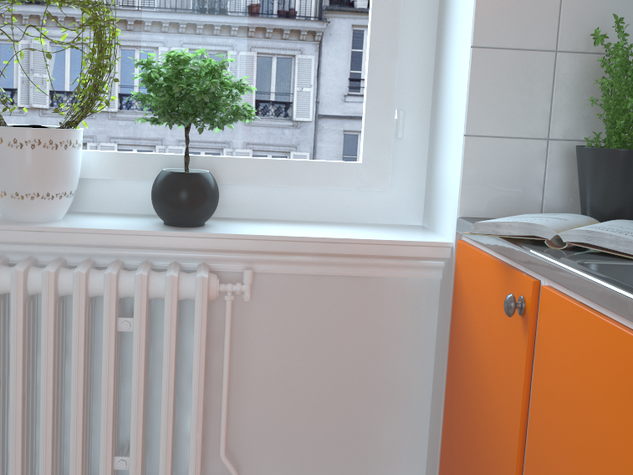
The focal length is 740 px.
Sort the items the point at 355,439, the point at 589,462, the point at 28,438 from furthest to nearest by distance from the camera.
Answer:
the point at 355,439
the point at 28,438
the point at 589,462

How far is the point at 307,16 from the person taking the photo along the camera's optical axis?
1.77 m

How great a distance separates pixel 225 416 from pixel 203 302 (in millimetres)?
285

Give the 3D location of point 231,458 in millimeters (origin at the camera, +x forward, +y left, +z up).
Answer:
(1757, 201, -518)

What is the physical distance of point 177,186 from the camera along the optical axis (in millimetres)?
1606

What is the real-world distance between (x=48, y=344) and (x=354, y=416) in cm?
72

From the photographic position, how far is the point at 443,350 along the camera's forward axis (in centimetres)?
171

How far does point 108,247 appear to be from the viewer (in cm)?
161

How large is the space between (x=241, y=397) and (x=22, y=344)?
0.51m

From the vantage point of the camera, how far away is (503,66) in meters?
1.59

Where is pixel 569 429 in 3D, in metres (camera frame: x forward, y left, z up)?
(1.12, -0.36, -0.28)

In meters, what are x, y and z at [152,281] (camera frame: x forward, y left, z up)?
(1.57, 0.35, -0.09)

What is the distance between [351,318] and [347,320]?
0.04ft

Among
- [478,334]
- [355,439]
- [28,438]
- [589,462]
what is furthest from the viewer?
[355,439]

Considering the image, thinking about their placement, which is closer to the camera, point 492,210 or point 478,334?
point 478,334

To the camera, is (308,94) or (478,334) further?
(308,94)

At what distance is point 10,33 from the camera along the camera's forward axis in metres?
1.69

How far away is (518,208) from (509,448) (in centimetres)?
55

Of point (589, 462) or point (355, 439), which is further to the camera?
point (355, 439)

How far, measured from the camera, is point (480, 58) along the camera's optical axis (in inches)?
62.4

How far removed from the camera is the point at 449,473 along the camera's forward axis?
1.65 m

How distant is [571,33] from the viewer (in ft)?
5.25

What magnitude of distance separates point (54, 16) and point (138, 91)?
263 millimetres
